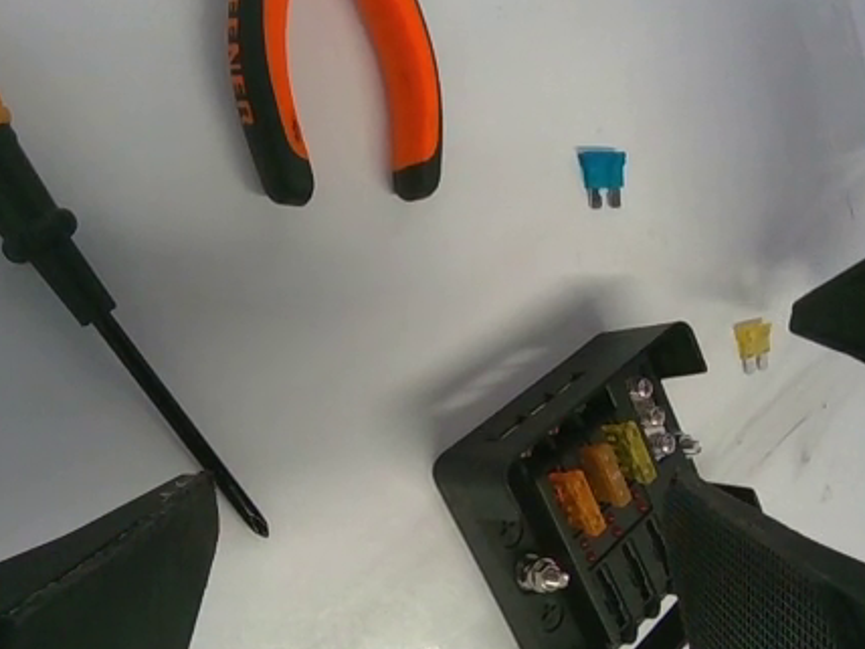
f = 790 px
**Is the small yellow fuse at pixel (754, 332) beyond where the jaws end up after a 30 centimeters advance along their pointing direction?**
Nope

**In a straight line, how far is the blue fuse at pixel (603, 162) from the fingertips in cm? Digits only.**
16.0

**So is the small yellow fuse at pixel (754, 332) left of the fingers, or right of them?**
right

